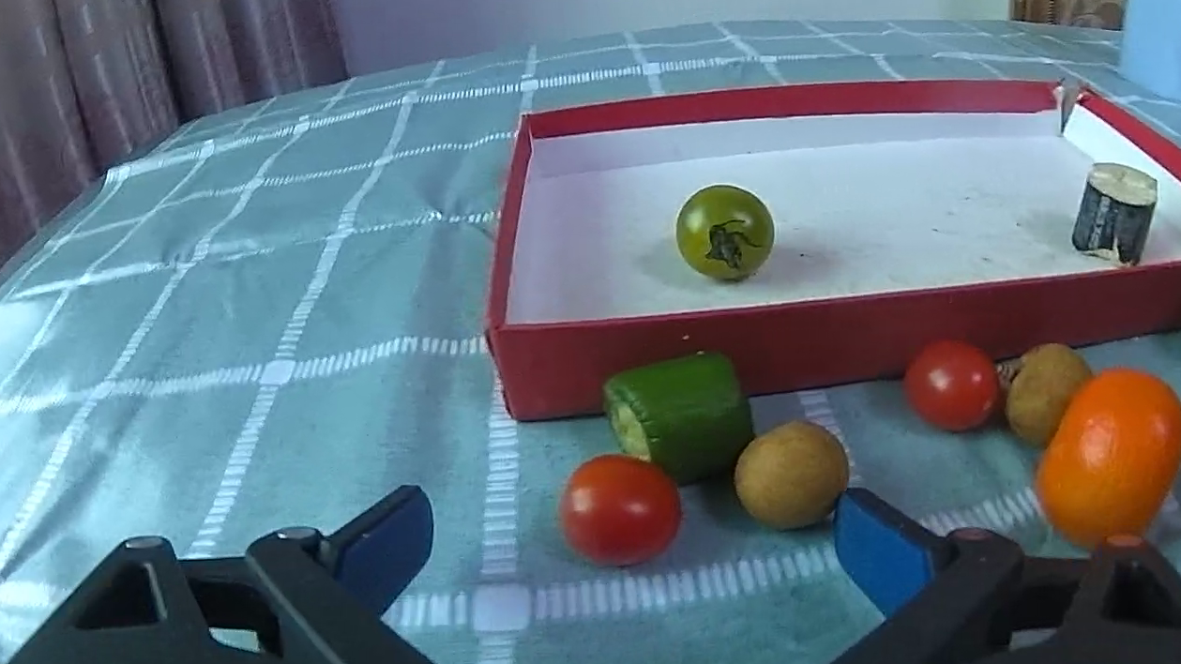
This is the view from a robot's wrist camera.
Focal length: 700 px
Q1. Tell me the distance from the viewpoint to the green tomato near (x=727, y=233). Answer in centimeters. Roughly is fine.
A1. 24 cm

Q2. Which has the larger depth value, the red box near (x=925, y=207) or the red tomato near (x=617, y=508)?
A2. The red box

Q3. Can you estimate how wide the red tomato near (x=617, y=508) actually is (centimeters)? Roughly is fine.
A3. 3 cm

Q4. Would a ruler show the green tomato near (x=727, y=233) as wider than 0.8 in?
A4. Yes

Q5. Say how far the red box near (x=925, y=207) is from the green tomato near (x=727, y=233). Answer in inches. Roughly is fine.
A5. 4 in

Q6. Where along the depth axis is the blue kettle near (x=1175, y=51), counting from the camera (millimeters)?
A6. 423 mm

